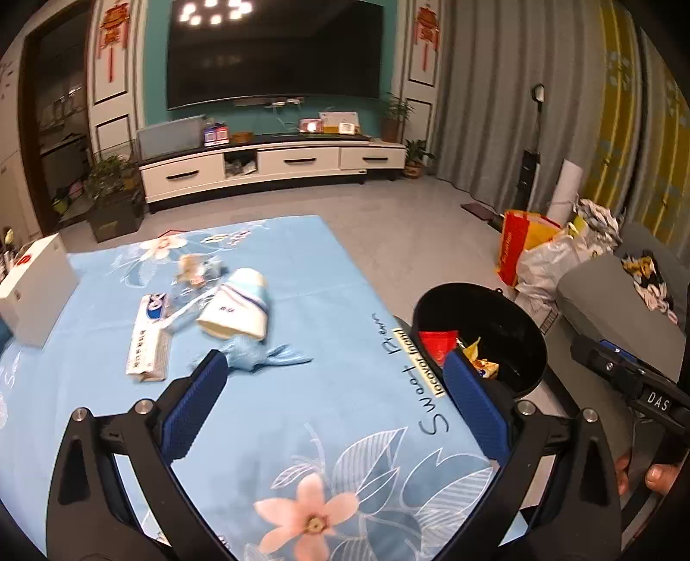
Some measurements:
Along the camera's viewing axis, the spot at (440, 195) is 2.05 m out.
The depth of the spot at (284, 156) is 1.70 m.
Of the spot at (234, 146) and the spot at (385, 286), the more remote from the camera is the spot at (234, 146).
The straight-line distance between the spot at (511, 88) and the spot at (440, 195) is 1.19 m.
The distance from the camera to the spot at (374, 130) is 2.08 m.
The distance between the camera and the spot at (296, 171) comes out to 1.80 m.
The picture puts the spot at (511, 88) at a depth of 1.33 m.
